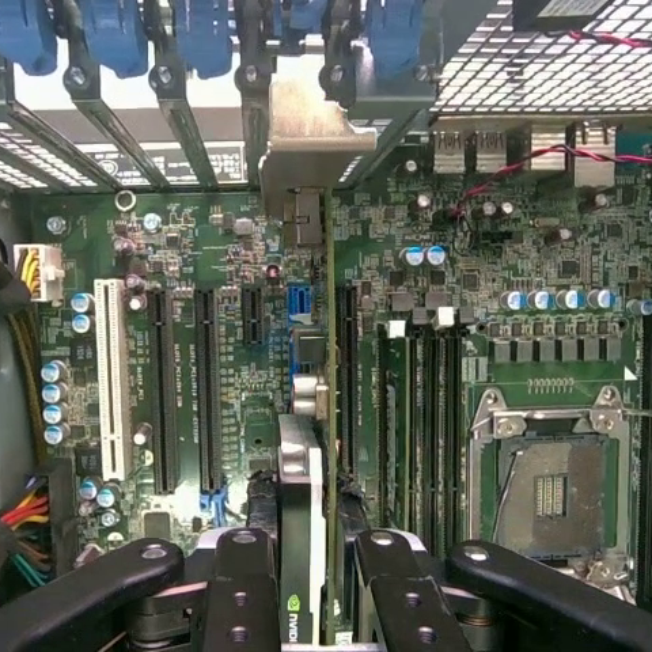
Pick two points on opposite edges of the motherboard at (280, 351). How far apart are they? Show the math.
Real size ≈ 27.6 cm
Endpoints: (41, 335), (645, 376)
Size in the image = √((645 − 41)² + (376 − 335)²) = 605 px
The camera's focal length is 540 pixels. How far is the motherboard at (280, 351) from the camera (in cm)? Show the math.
Distance from the camera = focal length × real size / size in the image = 540 × 27.6 / 605 = 24.6 cm
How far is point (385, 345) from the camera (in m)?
0.238
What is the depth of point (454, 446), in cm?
24.4
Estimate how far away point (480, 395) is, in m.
0.244
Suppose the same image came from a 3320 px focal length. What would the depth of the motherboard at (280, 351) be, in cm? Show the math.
Distance from the camera = focal length × real size / size in the image = 3320 × 27.6 / 605 = 151.5 cm
